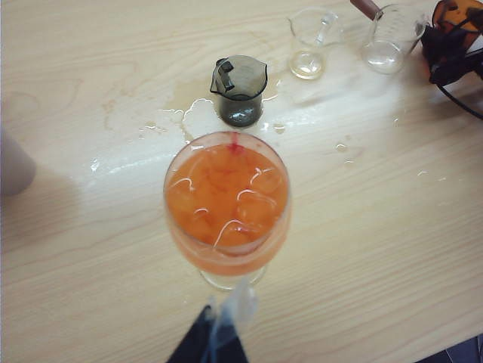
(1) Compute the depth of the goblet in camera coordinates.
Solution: approx. 19.1 cm
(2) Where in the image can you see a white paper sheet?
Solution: not in the image
